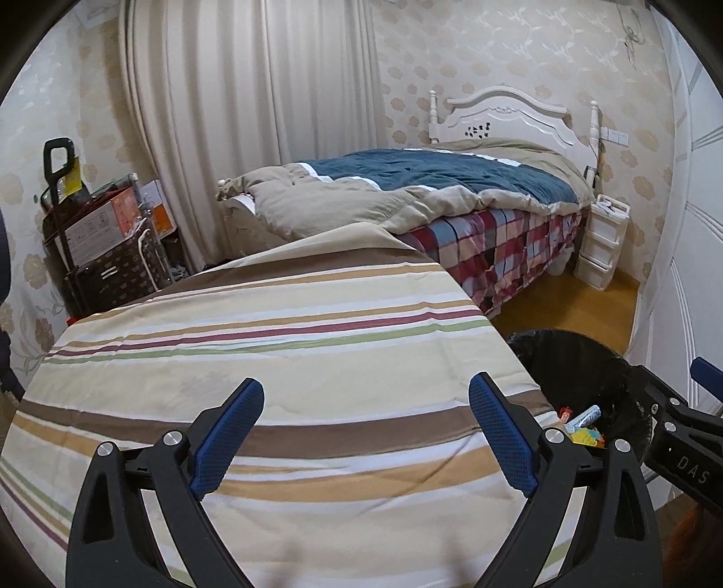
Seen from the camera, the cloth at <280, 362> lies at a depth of 262 mm.
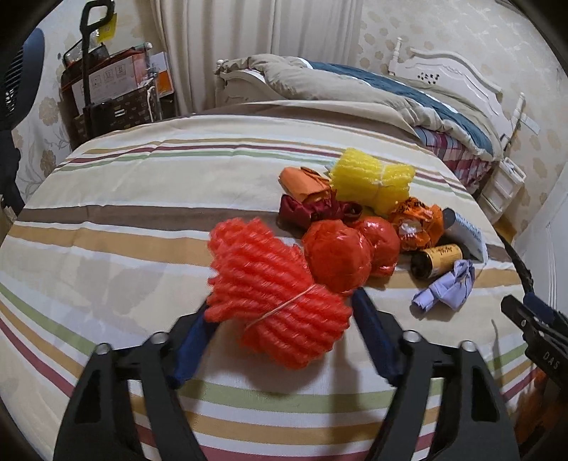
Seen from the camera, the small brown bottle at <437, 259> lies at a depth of 138 mm.
